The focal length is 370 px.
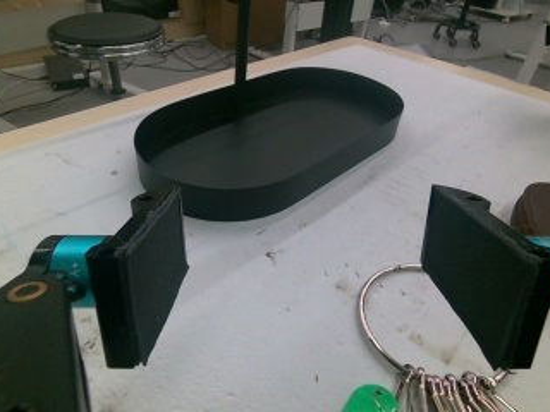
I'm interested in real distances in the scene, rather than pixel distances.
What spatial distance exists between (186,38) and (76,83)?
3.460 feet

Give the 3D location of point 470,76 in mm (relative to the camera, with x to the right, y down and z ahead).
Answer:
(308, -205, 588)

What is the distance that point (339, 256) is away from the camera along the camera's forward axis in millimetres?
255

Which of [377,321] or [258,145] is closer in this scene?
[377,321]

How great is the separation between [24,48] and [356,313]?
179.5cm

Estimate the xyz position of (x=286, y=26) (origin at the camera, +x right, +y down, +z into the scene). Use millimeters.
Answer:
(66, -1062, 2198)

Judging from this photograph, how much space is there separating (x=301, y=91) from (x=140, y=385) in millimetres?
375

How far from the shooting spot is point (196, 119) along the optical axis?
14.70 inches

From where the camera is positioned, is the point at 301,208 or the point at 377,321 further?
the point at 301,208

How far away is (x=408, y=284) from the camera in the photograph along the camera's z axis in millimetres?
240

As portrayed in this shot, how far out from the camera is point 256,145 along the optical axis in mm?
362

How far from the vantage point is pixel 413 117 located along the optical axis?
1.438 feet

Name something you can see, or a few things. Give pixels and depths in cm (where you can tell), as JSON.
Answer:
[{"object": "metal key ring", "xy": [380, 316]}, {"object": "black oval tray", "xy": [268, 143], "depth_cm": 36.6}]

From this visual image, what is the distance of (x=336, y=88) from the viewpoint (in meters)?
0.46

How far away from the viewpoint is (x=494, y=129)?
0.43 m

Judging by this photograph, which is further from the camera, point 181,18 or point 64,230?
point 181,18

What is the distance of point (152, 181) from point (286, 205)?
10.1 centimetres

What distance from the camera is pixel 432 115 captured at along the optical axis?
1.469ft
